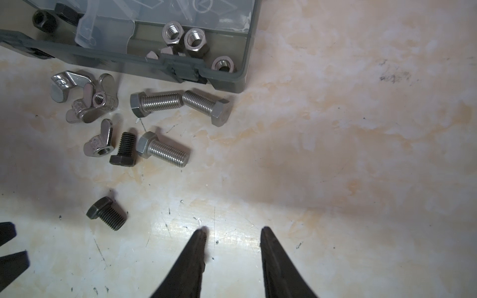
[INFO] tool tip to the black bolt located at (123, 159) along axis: 9.1 centimeters
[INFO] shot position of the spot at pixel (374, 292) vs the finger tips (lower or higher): Lower
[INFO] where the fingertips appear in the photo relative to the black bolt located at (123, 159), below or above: Below
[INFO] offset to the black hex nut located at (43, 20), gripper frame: Left 25.0 centimeters, up 12.7 centimeters, forward 19.7 centimeters
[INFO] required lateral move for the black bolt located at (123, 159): Left
